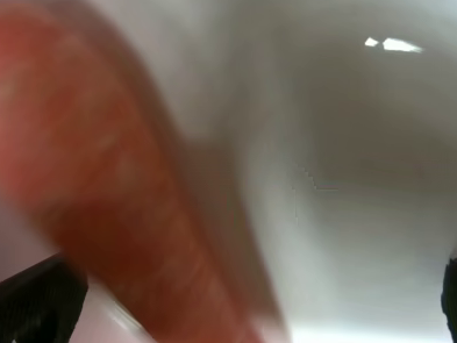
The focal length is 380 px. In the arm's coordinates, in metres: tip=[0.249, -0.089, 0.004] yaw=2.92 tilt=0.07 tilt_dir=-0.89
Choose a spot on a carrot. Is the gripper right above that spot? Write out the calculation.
Carrot: pixel (107, 226)
Where the gripper would land: (264, 246)
Error right in the picture ≈ -0.037 m
Error up in the picture ≈ 0.014 m
Picture right, in the arm's axes = (cos(yaw), sin(yaw)) = (cos(2.92), sin(2.92)) = (-0.976, 0.220)
Picture up, in the arm's axes = (-sin(yaw), cos(yaw)) = (-0.220, -0.976)
Move = error right × picture right + error up × picture up = -0.037 × (-0.976, 0.220) + 0.014 × (-0.220, -0.976) = (0.033, -0.022) m
Goal = tip + move = (0.249, -0.089) + (0.033, -0.022) = (0.282, -0.111) m
Distance to move = √(0.033² + (-0.022)²) = 0.040 m
Lined up (within 0.02 m)? 0.040 ≥ 0.02, so no
